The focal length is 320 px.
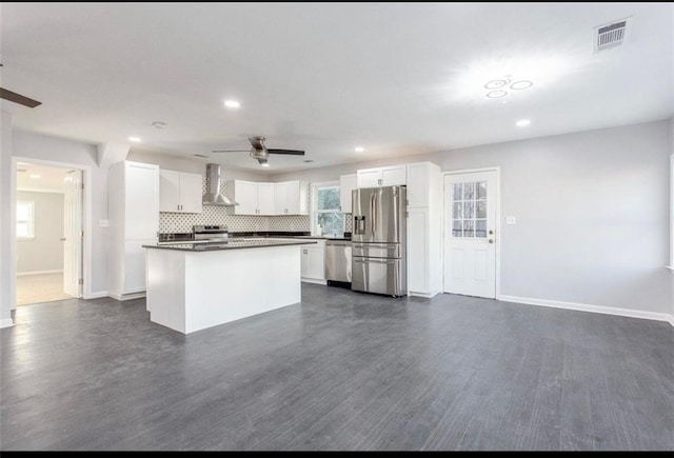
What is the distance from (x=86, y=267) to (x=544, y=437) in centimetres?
623

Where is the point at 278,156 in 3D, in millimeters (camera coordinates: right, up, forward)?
(-1087, 1351, 5984)

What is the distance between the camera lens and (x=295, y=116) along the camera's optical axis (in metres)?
3.87

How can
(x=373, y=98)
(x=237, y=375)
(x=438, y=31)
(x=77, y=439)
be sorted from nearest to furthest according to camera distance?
(x=77, y=439), (x=438, y=31), (x=237, y=375), (x=373, y=98)

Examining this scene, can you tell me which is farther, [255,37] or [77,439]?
[255,37]

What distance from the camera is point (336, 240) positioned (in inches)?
250

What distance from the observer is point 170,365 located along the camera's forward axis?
2715 millimetres

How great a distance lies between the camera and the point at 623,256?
13.8ft

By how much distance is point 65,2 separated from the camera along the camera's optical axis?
6.13 feet

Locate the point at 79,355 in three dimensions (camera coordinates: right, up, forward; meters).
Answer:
(-2.35, -1.15, 2.94)

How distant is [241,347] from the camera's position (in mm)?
3111

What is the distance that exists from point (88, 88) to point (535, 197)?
5668mm

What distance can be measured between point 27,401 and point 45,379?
36 centimetres

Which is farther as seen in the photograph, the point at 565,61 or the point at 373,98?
the point at 373,98

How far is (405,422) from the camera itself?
1.92 meters

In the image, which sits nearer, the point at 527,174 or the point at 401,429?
the point at 401,429

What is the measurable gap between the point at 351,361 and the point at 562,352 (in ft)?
6.53

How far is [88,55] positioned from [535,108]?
4.28 meters

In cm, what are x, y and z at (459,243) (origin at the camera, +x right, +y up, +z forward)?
(208, -25, 546)

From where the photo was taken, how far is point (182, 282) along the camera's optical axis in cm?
354

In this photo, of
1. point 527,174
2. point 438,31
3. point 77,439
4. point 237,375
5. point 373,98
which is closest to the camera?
point 77,439

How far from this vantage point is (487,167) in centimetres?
518

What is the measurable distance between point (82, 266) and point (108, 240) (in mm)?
556
